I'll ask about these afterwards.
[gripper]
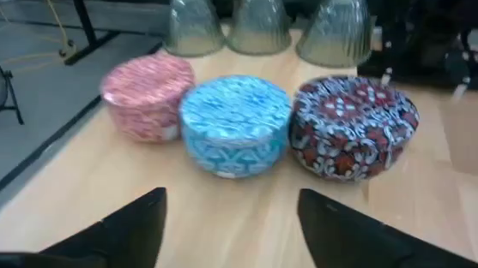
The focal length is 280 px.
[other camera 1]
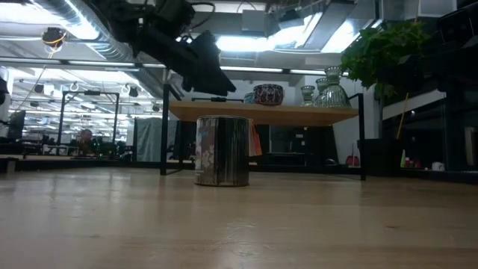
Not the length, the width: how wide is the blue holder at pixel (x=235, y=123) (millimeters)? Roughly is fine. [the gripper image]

About 58 mm

